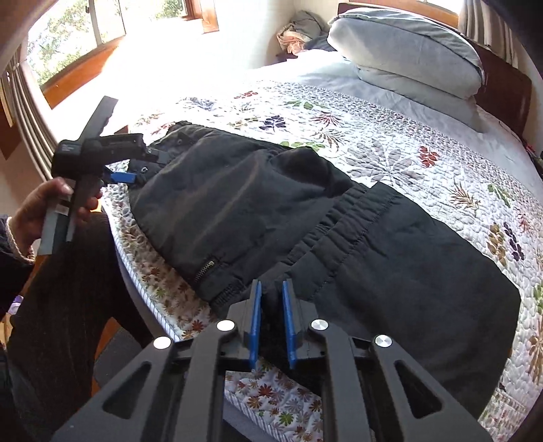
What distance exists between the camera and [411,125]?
0.465 meters

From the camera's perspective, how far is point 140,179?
0.949 ft

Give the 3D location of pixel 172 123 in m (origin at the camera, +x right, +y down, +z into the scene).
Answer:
(-0.279, -0.309, 0.490)

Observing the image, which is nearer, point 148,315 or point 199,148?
point 148,315

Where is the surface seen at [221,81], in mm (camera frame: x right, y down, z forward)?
(-227, -692, 760)

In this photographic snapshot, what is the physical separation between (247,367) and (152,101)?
1.011m

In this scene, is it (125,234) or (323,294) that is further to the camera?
(125,234)

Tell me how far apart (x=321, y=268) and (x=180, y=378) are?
5.36 inches

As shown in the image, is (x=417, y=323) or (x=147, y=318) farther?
(x=147, y=318)

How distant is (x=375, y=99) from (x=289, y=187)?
649 mm

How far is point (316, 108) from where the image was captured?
504mm

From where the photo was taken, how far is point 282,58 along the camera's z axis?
1420 millimetres

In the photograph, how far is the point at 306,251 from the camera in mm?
182

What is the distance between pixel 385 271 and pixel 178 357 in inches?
6.31

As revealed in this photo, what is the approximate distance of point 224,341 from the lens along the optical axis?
0.224 feet

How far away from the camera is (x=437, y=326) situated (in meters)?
0.115

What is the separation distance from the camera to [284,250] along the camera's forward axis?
0.195m

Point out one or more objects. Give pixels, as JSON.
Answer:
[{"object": "dark wooden headboard", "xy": [502, 88]}]
